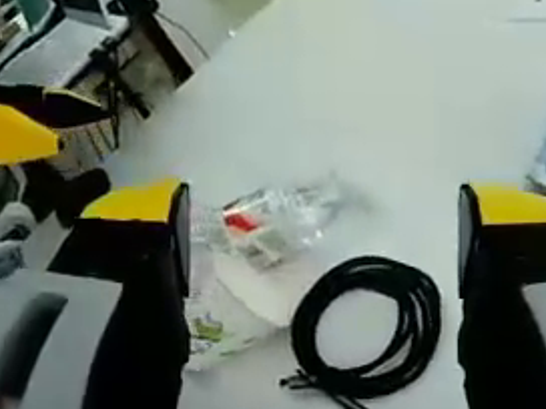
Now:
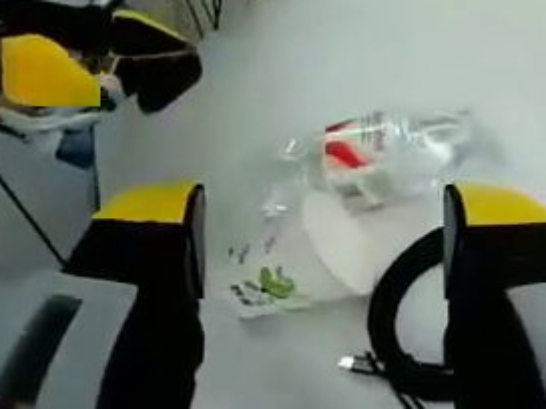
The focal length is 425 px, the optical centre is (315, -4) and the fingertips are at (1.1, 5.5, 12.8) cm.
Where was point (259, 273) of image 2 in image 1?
[193, 322]
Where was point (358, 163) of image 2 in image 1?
[252, 227]
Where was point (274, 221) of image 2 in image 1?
[195, 279]
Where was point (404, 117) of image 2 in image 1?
[281, 187]
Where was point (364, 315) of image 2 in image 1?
[286, 344]
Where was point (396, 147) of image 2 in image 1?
[278, 210]
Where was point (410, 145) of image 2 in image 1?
[289, 207]
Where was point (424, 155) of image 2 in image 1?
[303, 213]
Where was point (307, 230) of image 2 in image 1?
[224, 282]
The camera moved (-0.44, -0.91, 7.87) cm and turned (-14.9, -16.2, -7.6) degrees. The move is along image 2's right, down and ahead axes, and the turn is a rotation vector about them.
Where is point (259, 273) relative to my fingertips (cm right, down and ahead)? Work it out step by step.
Match in image 1: (193, 322)
Lens distortion: too large to triangulate
Estimated depth ≈ 19.6 cm
Right of the camera ≈ -3.1 cm
Down from the camera ≈ 15.3 cm
From the fingertips = (right, down, depth) − fingertips = (-3.1, 15.3, 19.6) − (1.1, 5.5, 12.8) = (-4.2, 9.8, 6.8) cm
Would closing now pinch that exact spot? no
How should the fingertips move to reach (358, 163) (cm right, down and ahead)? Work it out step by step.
Match in image 1: (252, 227)
Lens distortion: too large to triangulate
Estimated depth ≈ 23.9 cm
Right of the camera ≈ 2.6 cm
Down from the camera ≈ 10.0 cm
From the fingertips = (right, down, depth) − fingertips = (2.6, 10.0, 23.9) − (1.1, 5.5, 12.8) = (1.5, 4.5, 11.1) cm
Would closing now pinch that exact spot? no
